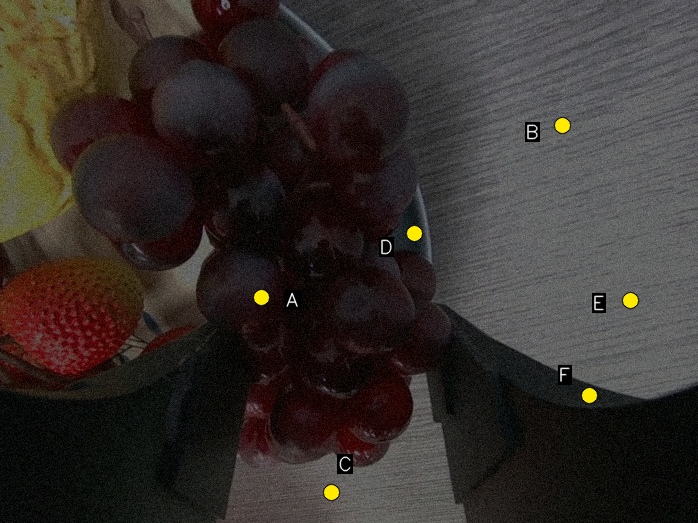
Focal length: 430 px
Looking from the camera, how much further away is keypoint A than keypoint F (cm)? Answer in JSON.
{"value_cm": 2.9}
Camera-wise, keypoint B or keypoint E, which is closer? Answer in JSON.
{"value": "keypoint B"}
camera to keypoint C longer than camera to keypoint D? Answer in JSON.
{"value": true}
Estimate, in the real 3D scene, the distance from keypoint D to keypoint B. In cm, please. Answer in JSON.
{"value_cm": 5.7}
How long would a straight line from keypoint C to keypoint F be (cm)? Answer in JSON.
{"value_cm": 19.9}
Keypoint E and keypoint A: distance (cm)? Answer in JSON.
{"value_cm": 13.8}
